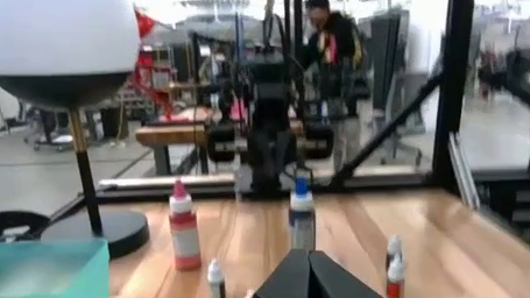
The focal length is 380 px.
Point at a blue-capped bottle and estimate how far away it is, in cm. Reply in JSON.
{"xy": [302, 213], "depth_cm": 46.5}
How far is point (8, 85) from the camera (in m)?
0.436
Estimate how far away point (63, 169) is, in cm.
394.0
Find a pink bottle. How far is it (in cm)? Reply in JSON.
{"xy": [183, 218], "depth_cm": 47.6}
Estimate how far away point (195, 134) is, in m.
1.762
